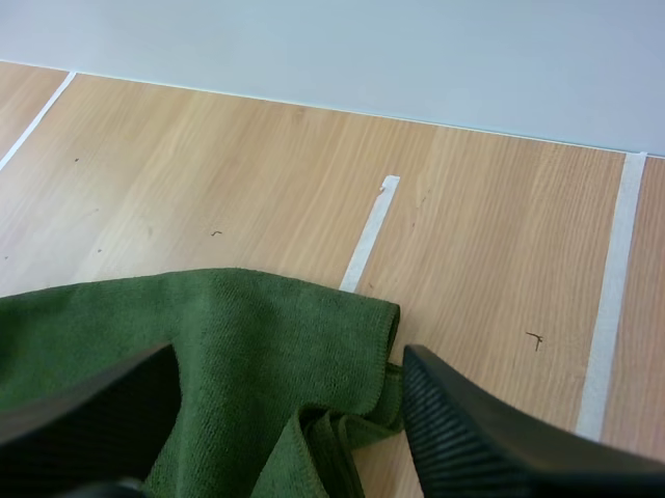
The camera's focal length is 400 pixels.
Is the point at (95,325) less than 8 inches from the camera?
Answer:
no
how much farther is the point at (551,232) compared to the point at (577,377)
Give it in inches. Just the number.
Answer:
1.5
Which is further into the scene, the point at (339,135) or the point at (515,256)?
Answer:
point at (339,135)
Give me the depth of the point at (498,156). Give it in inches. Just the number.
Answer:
12.2
